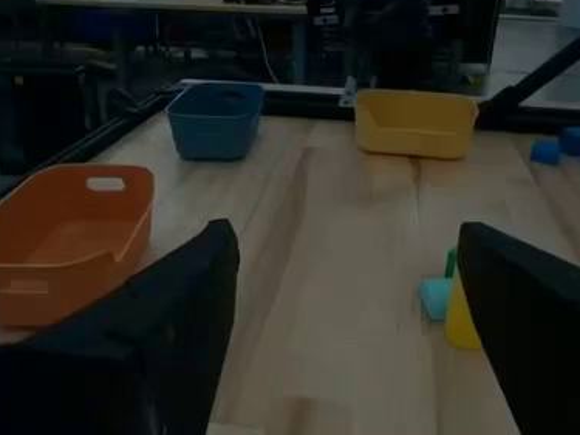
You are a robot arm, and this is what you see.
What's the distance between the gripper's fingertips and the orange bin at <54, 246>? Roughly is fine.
38cm.
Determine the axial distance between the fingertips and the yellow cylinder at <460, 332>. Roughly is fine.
17cm.
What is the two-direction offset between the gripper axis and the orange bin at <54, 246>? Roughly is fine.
Left by 23cm; down by 15cm.
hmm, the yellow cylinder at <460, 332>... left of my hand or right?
Right.
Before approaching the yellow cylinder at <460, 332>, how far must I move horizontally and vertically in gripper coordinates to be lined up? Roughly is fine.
Right by 9cm; down by 16cm.
